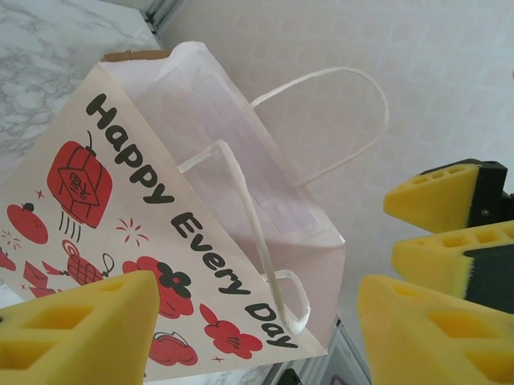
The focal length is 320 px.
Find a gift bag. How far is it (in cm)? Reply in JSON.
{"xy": [100, 204], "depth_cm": 19.0}
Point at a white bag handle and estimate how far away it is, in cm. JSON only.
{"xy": [348, 158], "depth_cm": 59.0}
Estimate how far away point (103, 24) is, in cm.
54.7
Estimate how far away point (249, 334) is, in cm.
20.6
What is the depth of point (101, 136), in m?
0.167
